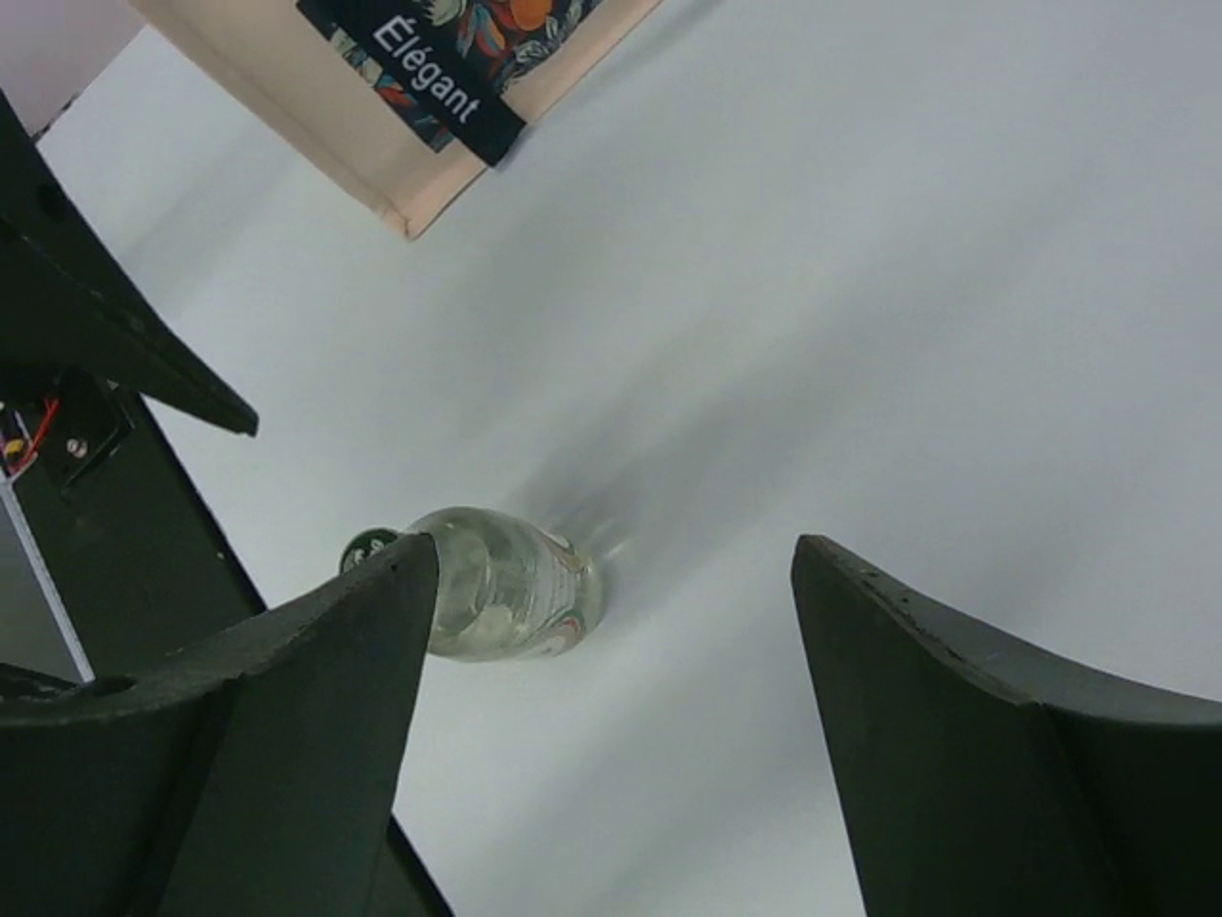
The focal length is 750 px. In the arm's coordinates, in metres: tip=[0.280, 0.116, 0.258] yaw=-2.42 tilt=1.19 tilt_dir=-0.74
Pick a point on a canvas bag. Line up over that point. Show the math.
Canvas bag: at (260, 48)
Where the gripper would land: (748, 629)
Error right in the picture: about -0.212 m
Error up in the picture: about 0.283 m
Picture right, in the arm's axes = (cos(yaw), sin(yaw)) = (cos(-2.42), sin(-2.42)) = (-0.751, -0.661)
Picture up, in the arm's axes = (-sin(yaw), cos(yaw)) = (0.661, -0.751)
Move = error right * picture right + error up * picture up = -0.212 * (-0.751, -0.661) + 0.283 * (0.661, -0.751) = (0.346, -0.072) m
Target = tip + move = (0.280, 0.116) + (0.346, -0.072) = (0.626, 0.044) m
Length of the move = sqrt(0.346^2 + (-0.072)^2) = 0.353 m
Lined up already (within 0.02 m)? 0.353 >= 0.02, so no
